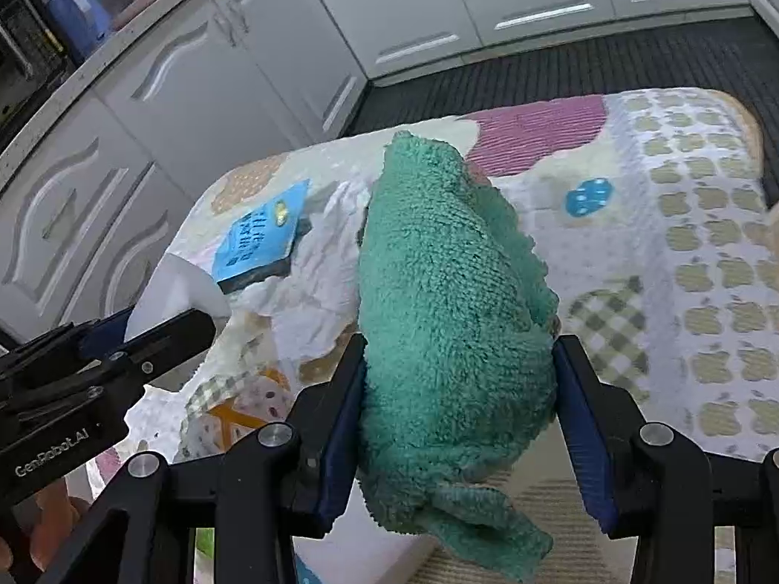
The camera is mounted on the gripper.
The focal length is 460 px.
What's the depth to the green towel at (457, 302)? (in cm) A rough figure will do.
11 cm.
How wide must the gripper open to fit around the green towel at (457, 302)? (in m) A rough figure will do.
Approximately 0.05 m.
